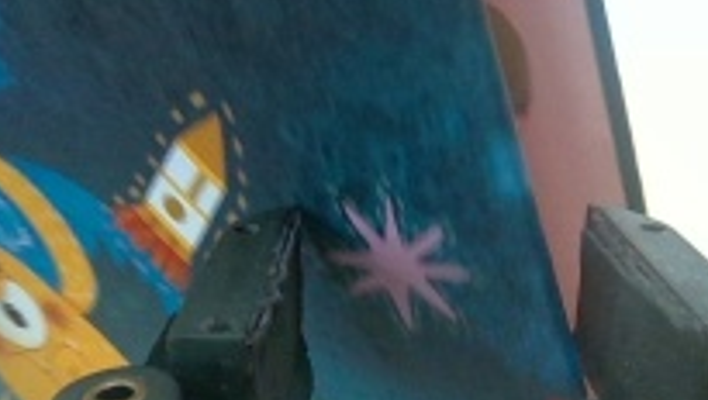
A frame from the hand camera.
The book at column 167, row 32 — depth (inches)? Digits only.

5

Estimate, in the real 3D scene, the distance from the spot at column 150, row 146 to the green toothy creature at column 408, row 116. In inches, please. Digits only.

not found

